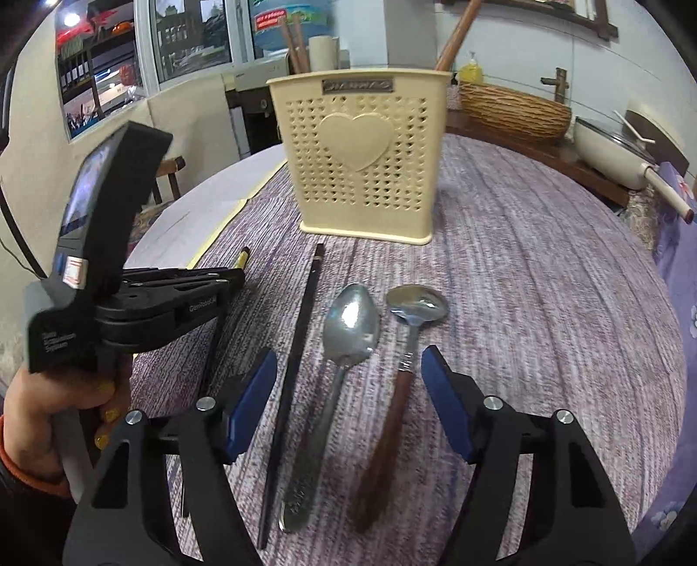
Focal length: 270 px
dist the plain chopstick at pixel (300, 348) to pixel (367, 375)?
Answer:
The plain chopstick at pixel (300, 348) and pixel (367, 375) are 4.8 centimeters apart.
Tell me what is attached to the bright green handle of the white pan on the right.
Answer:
The white pan's handle isn't bright green; it is a pale color with a brown end.
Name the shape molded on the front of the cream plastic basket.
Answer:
A heart.
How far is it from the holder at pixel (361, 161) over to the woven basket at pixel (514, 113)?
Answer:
The direct distance between the holder at pixel (361, 161) and the woven basket at pixel (514, 113) works out to 62.5 centimeters.
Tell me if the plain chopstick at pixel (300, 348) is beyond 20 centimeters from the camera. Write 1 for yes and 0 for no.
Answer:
0
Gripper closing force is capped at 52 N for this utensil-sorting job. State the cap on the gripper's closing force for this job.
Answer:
The gripper's closing force is capped at 52 N.
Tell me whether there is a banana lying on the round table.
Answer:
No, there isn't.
